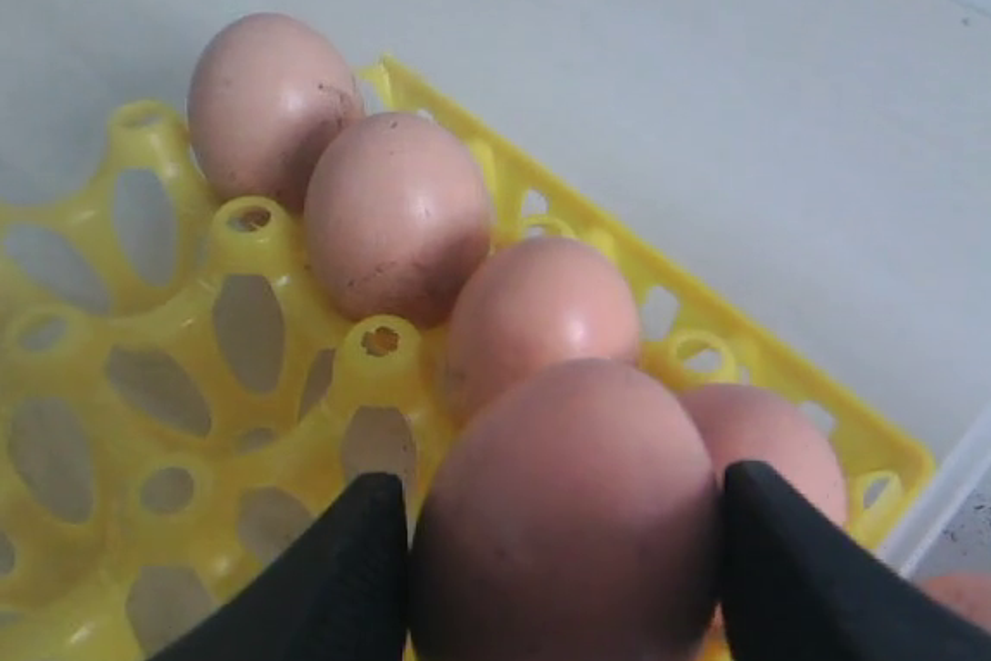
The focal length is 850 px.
**Question:** On the wrist camera, does the arm need to shift up or down to be pointed dead at the brown egg at (x=561, y=509)?
A) down
B) up
**Answer:** B) up

